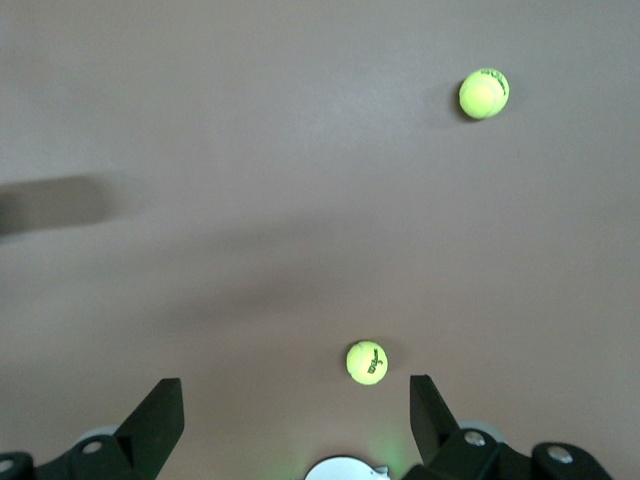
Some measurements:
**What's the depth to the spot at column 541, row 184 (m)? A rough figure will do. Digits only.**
0.61

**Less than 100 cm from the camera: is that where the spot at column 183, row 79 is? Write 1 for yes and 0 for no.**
1

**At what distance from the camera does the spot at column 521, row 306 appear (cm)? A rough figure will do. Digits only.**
66

